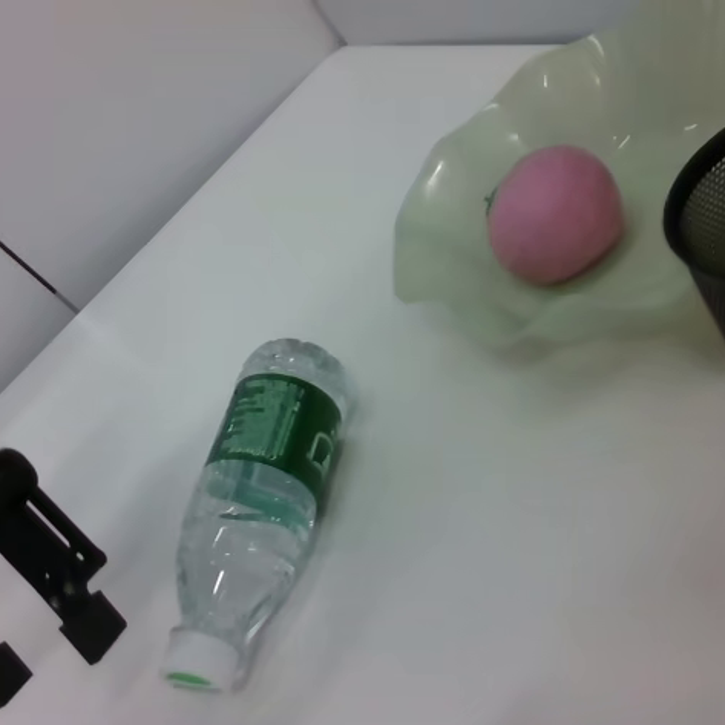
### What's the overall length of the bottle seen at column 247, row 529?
It comes to about 177mm.

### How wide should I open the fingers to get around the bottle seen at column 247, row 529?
About 60mm across.

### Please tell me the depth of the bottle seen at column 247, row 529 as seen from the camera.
It's about 421mm away.

